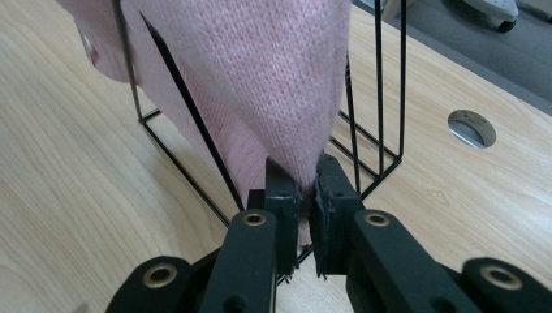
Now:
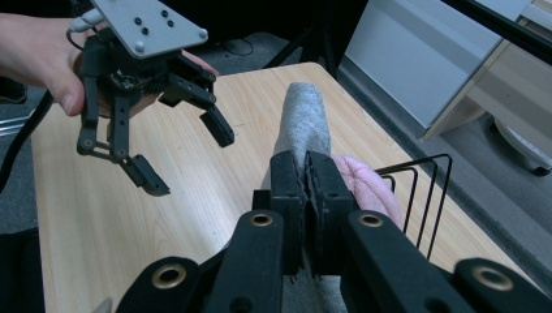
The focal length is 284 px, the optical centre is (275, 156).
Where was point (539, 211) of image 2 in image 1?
[510, 68]
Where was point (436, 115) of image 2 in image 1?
out of view
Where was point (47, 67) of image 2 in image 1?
out of view
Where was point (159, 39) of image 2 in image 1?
out of view
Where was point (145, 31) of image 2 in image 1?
out of view
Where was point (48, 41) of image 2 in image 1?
out of view
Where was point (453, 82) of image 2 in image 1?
out of view
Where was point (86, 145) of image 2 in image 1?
out of view
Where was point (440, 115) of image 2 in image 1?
out of view
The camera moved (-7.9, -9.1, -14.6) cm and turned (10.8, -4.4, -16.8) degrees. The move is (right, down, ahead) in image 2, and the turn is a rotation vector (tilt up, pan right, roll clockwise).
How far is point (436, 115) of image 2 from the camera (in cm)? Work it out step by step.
Same point in image 1: out of view, so can't triangulate
Depth ≈ 142.5 cm
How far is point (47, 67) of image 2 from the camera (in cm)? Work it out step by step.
Same point in image 1: out of view, so can't triangulate
Depth ≈ 20.7 cm
